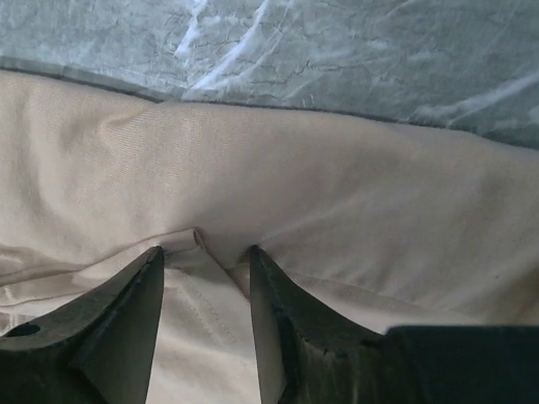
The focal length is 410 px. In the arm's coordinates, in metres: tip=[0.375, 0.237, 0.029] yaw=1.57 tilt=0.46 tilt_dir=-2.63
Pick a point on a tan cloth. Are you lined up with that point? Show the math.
Tan cloth: at (26, 185)
Where the gripper would land: (207, 252)
Error right in the image ≈ -0.071 m
Error up in the image ≈ 0.021 m
Image right, in the arm's axes = (cos(yaw), sin(yaw)) = (cos(1.57), sin(1.57)) = (0.001, 1.000)
Image up, in the arm's axes = (-sin(yaw), cos(yaw)) = (-1.000, 0.001)
Move = error right × image right + error up × image up = -0.071 × (0.001, 1.000) + 0.021 × (-1.000, 0.001) = (-0.021, -0.071) m
New position = tip + move = (0.375, 0.237) + (-0.021, -0.071) = (0.354, 0.166) m
Length of the move = √((-0.021)² + (-0.071)²) = 0.074 m
Lined up (within 0.02 m)? 0.074 ≥ 0.02, so no
